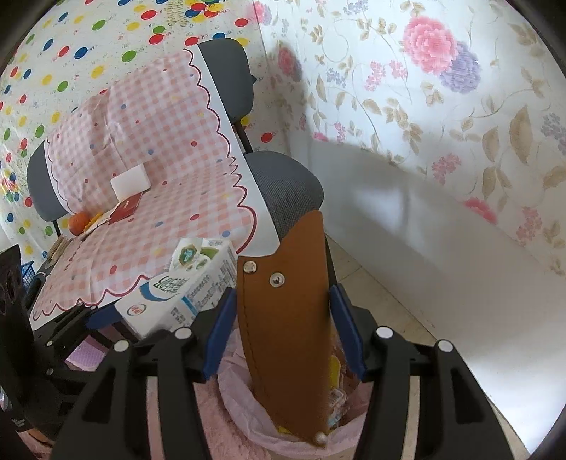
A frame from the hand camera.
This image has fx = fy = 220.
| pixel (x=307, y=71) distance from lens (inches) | 19.1 |
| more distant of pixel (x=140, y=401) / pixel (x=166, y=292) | pixel (x=166, y=292) |
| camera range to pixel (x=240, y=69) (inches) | 16.2 |
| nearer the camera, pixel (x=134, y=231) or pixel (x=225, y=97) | pixel (x=134, y=231) |
